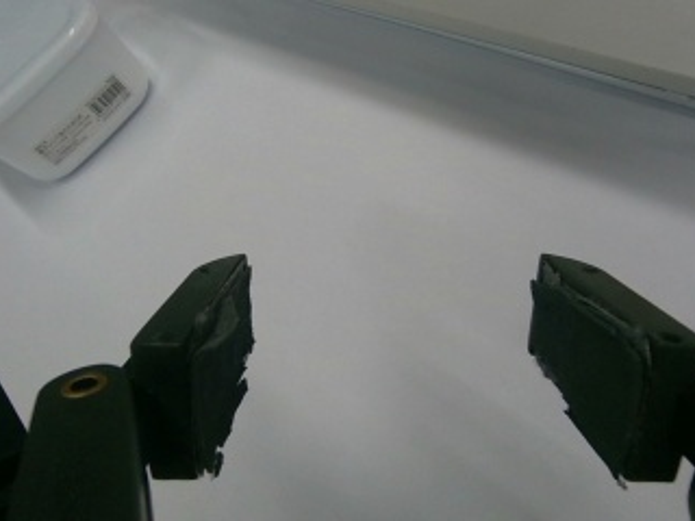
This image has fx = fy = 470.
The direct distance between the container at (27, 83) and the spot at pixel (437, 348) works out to 27.1 centimetres.
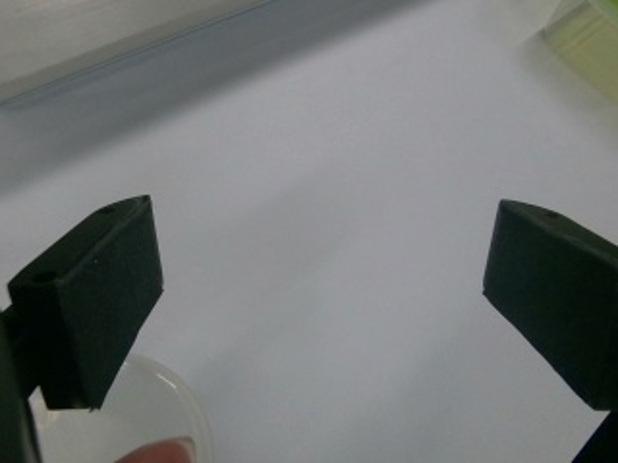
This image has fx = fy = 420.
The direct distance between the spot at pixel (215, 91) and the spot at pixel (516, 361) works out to 20.8 centimetres.
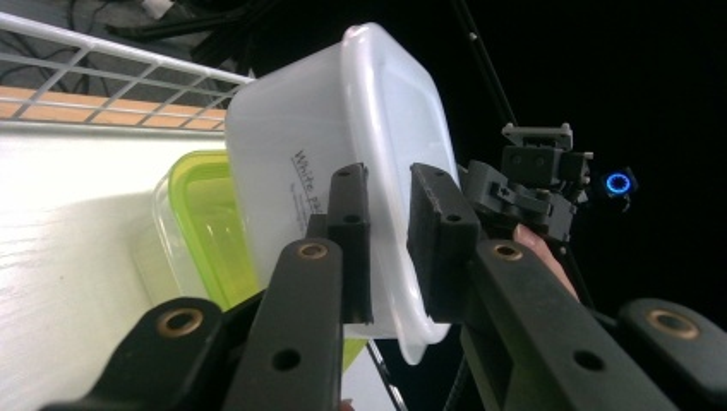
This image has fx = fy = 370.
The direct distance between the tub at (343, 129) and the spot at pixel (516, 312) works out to 8.5 centimetres.
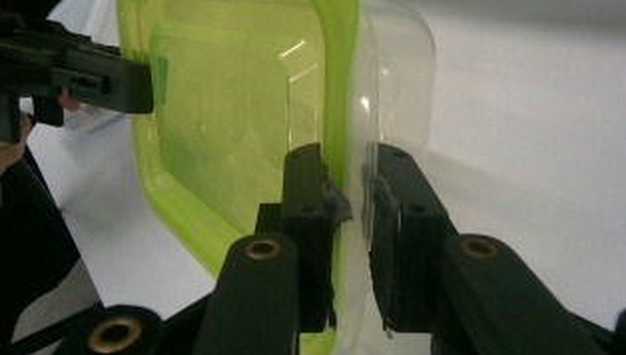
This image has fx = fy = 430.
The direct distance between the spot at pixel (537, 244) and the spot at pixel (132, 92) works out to 17.8 centimetres.
